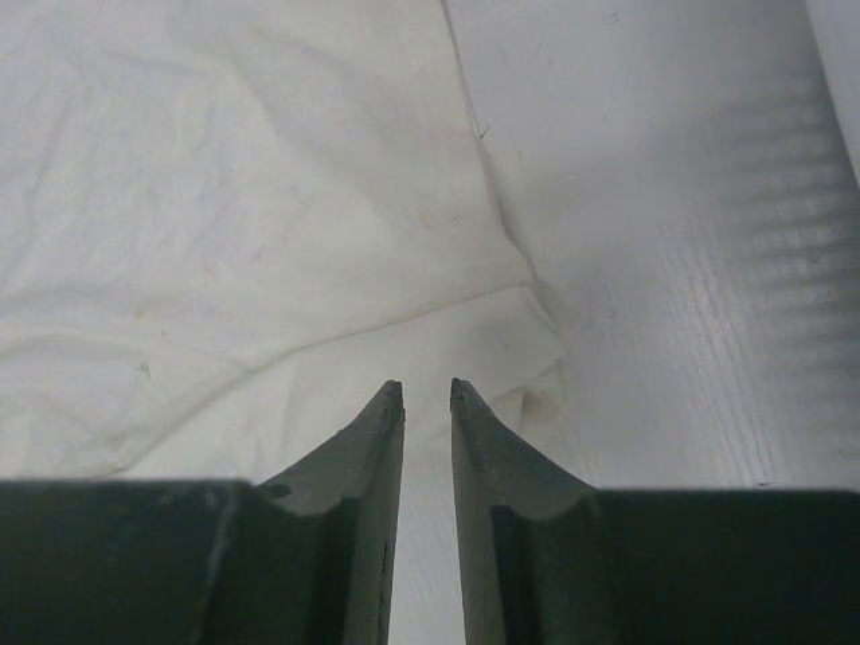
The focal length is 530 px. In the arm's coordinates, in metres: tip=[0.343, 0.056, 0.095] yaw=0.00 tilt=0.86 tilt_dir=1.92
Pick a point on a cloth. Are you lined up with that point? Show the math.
Cloth: at (251, 229)
Going straight down, the gripper lands at: (499, 356)
Error right in the image ~ -0.126 m
Error up in the image ~ 0.058 m
Image right, in the arm's axes = (cos(yaw), sin(yaw)) = (cos(0.00), sin(0.00)) = (1.000, 0.000)
Image up, in the arm's axes = (-sin(yaw), cos(yaw)) = (0.000, 1.000)
Move = error right * image right + error up * image up = -0.126 * (1.000, 0.000) + 0.058 * (0.000, 1.000) = (-0.126, 0.058) m
Goal = tip + move = (0.343, 0.056) + (-0.126, 0.058) = (0.217, 0.114) m
Distance to move = sqrt((-0.126)**2 + 0.058**2) = 0.139 m
Lined up (within 0.02 m)? 0.139 >= 0.02, so no
